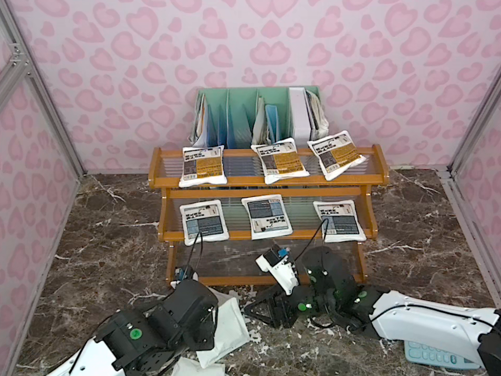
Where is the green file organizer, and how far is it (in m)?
(237, 116), 1.106 m
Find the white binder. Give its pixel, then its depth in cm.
(298, 100), 103.8 cm
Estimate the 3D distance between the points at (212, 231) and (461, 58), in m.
0.764
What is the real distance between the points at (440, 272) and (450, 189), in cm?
33.2
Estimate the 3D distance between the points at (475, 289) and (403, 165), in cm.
45.0
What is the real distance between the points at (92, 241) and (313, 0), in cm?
83.1
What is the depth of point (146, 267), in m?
1.022
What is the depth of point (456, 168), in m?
1.250
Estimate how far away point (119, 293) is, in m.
0.975
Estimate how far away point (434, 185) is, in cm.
119.7
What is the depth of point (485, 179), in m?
1.139
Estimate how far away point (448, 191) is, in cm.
120.9
